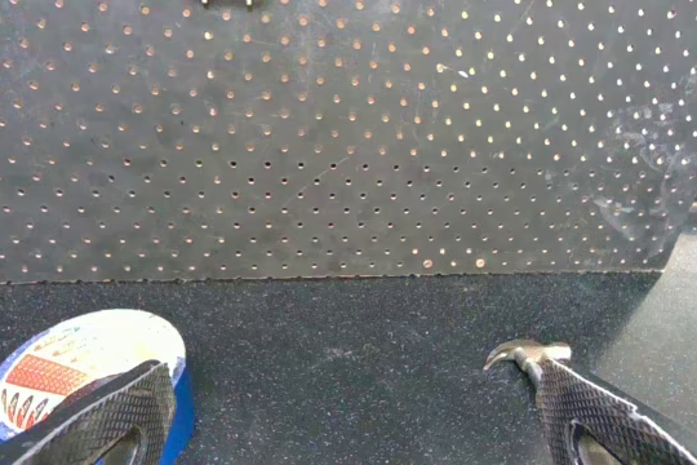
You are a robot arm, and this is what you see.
Pushing the tape roll at (96, 344) from its left side in the image, would it travel toward the edge or the middle of the photo?
The middle.
Which direction, left or right, would you tug the tape roll at (96, 344) to get it nearer the middle of the image?
Right.
